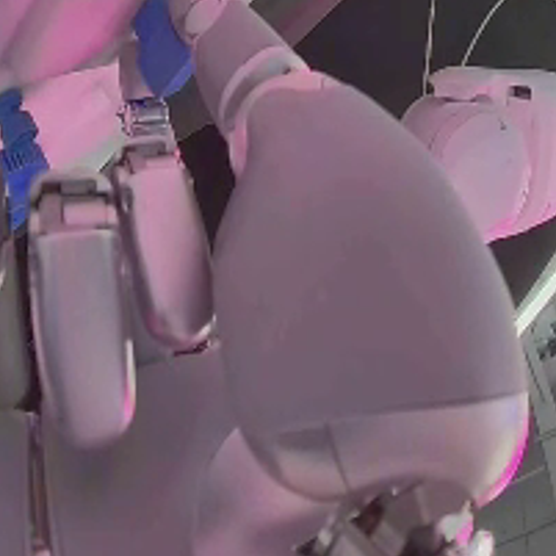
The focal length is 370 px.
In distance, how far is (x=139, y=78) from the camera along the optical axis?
11.8cm

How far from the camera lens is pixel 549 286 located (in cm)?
214.0

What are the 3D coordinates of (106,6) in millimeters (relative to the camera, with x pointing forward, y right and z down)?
(94, -54, -65)

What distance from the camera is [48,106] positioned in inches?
5.26

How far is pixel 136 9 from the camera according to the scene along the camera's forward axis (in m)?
0.109

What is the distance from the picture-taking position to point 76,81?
0.134m

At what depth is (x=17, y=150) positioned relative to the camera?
0.107 m

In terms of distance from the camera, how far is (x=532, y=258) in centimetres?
115.2

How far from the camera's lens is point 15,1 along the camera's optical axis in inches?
2.68

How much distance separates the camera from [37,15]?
7.6 cm
